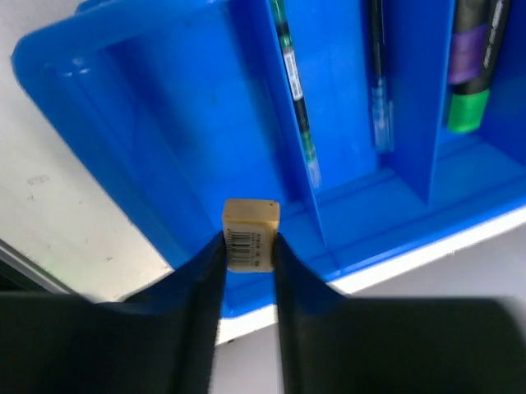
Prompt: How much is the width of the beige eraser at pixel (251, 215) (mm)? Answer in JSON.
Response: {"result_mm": 21}

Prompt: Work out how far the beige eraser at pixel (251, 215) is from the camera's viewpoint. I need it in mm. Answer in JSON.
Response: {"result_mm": 132}

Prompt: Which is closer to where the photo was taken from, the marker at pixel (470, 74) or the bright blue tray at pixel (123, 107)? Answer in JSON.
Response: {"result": "bright blue tray"}

